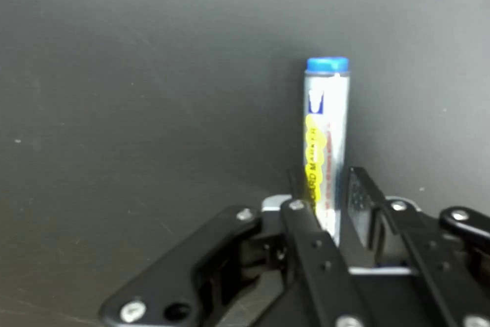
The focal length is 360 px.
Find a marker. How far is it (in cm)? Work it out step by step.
Location: (326, 120)
Edges: (303, 149), (344, 150)
Size in pixels = sqrt((344 - 303)^2 + (150 - 149)^2) = 41 px
True size: about 1.8 cm
Distance from the camera = focal length * true size / size in pixels = 360 * 1.8 / 41 = 15.8 cm
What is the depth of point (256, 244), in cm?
11.8
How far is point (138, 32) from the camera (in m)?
0.168
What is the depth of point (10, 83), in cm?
17.9
